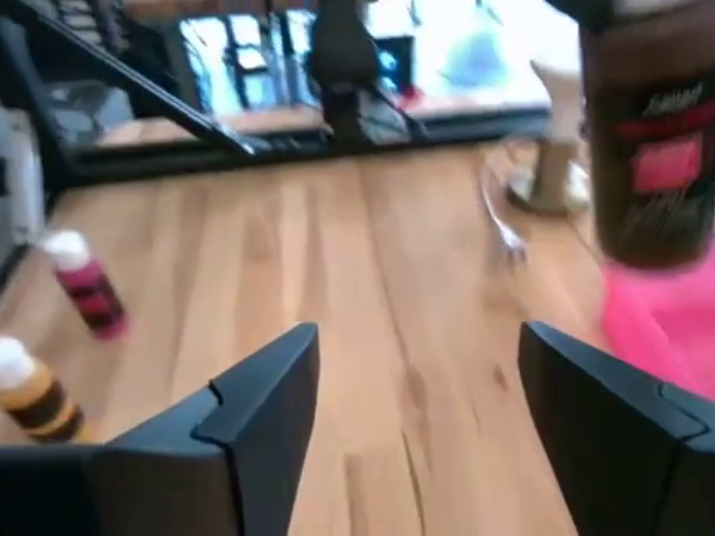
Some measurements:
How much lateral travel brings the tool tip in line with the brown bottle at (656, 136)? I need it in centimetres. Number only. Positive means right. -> +6.0
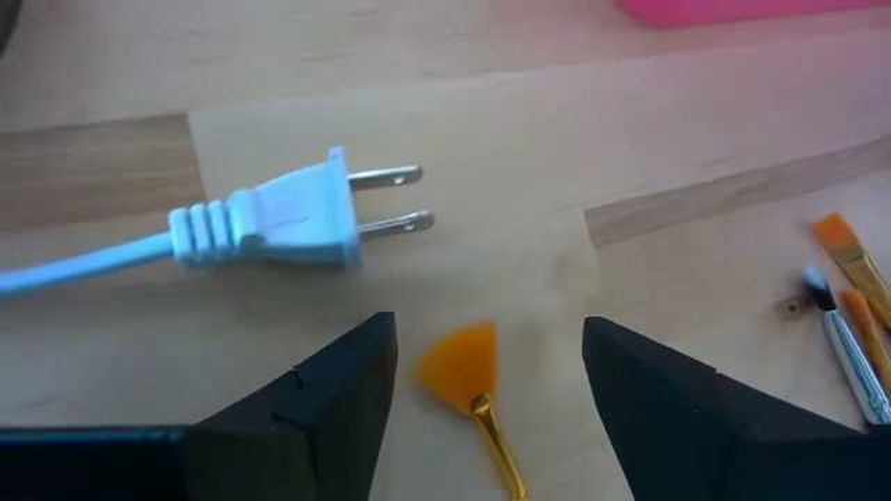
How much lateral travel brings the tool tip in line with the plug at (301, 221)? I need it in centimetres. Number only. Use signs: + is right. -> -3.8
